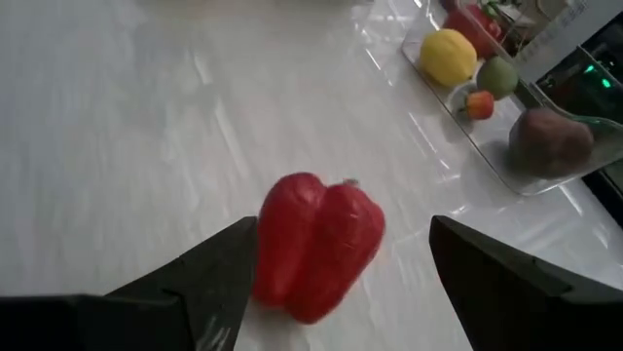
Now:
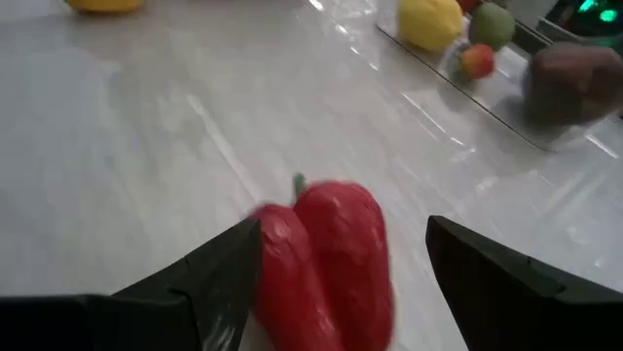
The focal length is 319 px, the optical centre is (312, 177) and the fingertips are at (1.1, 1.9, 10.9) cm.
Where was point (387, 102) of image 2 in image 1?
[394, 119]
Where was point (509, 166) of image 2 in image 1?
[484, 199]
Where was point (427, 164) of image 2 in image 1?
[417, 179]
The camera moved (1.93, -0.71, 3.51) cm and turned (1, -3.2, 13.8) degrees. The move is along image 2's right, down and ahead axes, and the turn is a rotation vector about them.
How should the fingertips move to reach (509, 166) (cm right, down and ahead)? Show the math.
Same point in image 1: (484, 199)
Lens distortion: small
Corrected for the turn = (484, 199) rotated by (-1, 3.2, -13.8) degrees = (509, 160)
Parallax in y = 160 - 166 = -6 px, too small to triangulate
Depth ~ 25.1 cm
Right of the camera ~ 15.7 cm
Down from the camera ~ -0.9 cm
From the fingertips = (right, down, depth) - fingertips = (15.7, -0.9, 25.1) - (1.1, 1.9, 10.9) = (14.6, -2.8, 14.2) cm
Between the fingers? no
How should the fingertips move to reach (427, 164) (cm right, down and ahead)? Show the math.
Same point in image 1: (417, 179)
Lens distortion: small
Corrected for the turn = (417, 179) rotated by (-1, 3.2, -13.8) degrees = (435, 157)
Parallax in x = 435 - 427 = 8 px, too small to triangulate
Depth ~ 24.1 cm
Right of the camera = (x - centre x) * depth / focal length = (427 - 312) * 24.1 / 319 = 8.7 cm
Down from the camera = (y - centre y) * depth / focal length = (164 - 177) * 24.1 / 319 = -1.0 cm
From the fingertips = (right, down, depth) - fingertips = (8.7, -1.0, 24.1) - (1.1, 1.9, 10.9) = (7.6, -2.9, 13.2) cm
Between the fingers? no
